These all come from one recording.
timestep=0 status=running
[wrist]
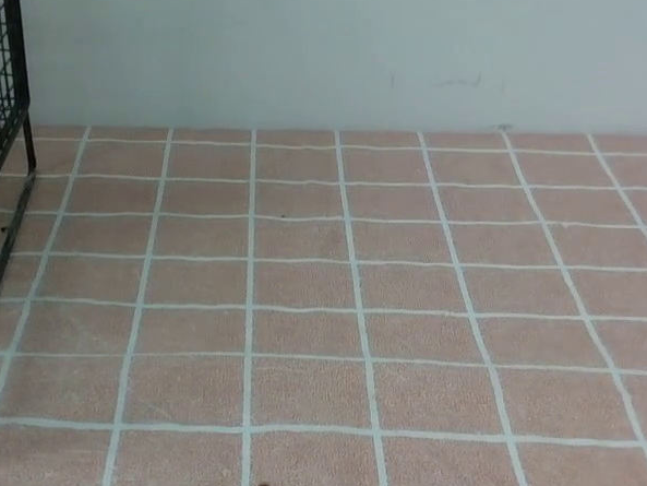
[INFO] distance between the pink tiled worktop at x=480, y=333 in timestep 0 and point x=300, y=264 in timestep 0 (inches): 3.8
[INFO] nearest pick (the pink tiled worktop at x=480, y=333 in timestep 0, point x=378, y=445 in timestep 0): point x=378, y=445 in timestep 0
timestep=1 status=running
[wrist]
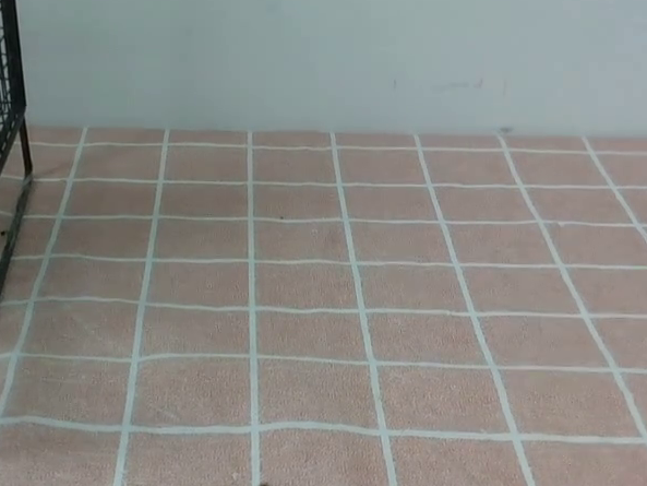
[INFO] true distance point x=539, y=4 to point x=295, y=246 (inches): 9.0
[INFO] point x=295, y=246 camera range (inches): 20.4
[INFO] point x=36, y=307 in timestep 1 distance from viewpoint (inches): 17.7
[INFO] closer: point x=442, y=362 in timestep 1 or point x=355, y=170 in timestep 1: point x=442, y=362 in timestep 1
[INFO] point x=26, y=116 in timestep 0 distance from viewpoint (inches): 21.4
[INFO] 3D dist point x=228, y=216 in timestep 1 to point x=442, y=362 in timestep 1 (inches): 6.2
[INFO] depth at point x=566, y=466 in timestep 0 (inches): 15.3
